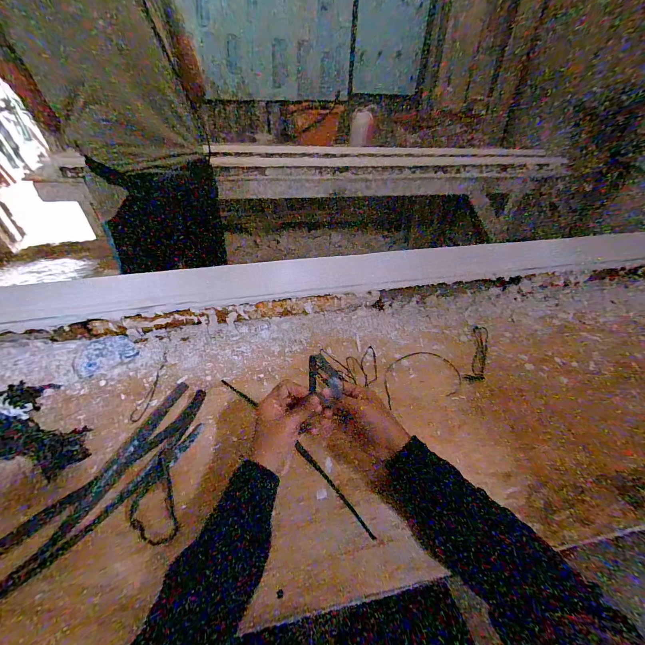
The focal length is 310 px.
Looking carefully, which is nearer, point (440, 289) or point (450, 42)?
point (440, 289)

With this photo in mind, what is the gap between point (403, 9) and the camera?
1634 millimetres

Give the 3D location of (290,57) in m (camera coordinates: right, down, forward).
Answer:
(-0.178, -1.490, 1.739)

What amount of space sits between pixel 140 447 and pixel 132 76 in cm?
88.7

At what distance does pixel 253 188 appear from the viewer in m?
1.312

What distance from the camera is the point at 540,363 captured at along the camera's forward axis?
1.915 ft

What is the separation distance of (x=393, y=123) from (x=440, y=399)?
5.074 feet

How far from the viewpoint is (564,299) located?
0.709 metres

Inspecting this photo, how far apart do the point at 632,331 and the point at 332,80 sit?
6.239ft

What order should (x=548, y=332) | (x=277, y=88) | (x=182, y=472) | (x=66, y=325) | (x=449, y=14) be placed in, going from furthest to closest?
(x=277, y=88) > (x=449, y=14) > (x=548, y=332) > (x=66, y=325) > (x=182, y=472)

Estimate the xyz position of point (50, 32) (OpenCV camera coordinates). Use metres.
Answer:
(-0.599, -0.638, 0.681)

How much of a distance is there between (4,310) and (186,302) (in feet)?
0.946

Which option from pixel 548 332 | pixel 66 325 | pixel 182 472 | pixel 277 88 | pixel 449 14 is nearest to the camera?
pixel 182 472

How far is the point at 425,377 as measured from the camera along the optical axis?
1.785ft

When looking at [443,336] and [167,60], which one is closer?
[443,336]

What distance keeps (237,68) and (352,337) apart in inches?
76.62

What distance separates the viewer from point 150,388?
1.649ft

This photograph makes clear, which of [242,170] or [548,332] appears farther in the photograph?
[242,170]

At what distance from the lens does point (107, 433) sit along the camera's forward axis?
44.0 centimetres

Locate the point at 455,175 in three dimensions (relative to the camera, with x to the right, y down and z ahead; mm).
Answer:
(580, -640, 1348)

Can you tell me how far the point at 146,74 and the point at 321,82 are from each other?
4.420 ft

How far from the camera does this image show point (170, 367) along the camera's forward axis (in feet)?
1.755

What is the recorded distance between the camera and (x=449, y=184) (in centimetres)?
136.7
